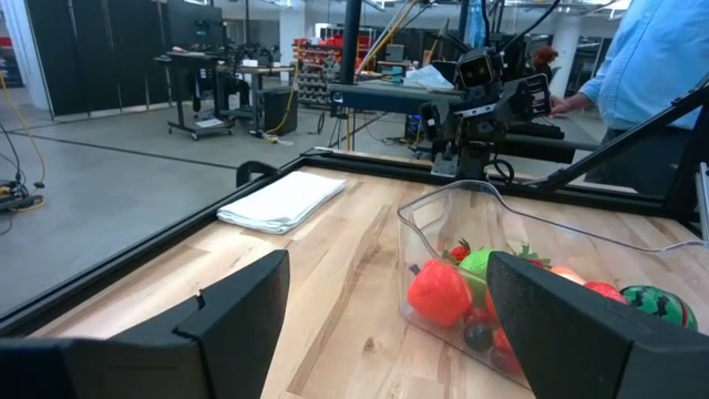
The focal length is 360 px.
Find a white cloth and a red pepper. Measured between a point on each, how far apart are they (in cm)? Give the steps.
White cloth: pixel (271, 211), depth ≈ 58.6 cm
Red pepper: pixel (439, 297), depth ≈ 34.0 cm
Gap in the image plane ≈ 23.0 cm
Depth gap = 58.6 − 34.0 = 24.6 cm
Total distance = √(gap in the image plane² + depth gap²) = √(23.0² + 24.6²) = 33.7 cm
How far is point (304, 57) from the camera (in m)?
4.246
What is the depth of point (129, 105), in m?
4.654
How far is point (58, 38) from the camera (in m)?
3.941
